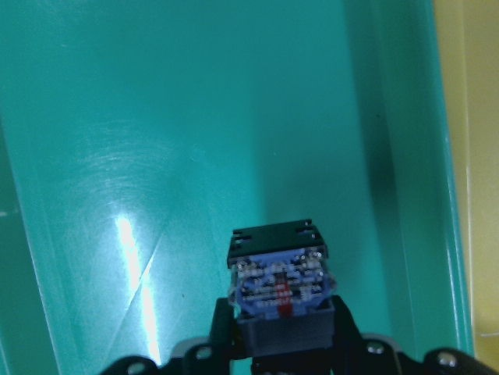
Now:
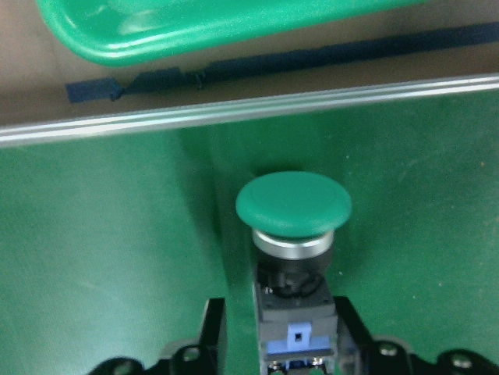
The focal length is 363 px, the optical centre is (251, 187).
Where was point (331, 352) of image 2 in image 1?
moved
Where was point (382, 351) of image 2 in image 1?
on the gripper
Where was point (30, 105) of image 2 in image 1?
out of view
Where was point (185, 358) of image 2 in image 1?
on the gripper
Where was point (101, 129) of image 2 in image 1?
out of view
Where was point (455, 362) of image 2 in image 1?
on the gripper
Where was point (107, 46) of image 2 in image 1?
out of view
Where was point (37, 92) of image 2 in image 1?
out of view
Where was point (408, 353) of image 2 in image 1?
on the gripper
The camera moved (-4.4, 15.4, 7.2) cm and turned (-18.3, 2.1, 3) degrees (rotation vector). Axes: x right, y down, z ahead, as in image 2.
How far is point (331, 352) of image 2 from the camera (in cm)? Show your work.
Same point in image 1: it moved, so can't triangulate
Depth by eye: about 13.8 cm
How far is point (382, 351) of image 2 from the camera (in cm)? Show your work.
Same point in image 1: it moves with the camera, so can't triangulate
Depth by eye: about 11.0 cm
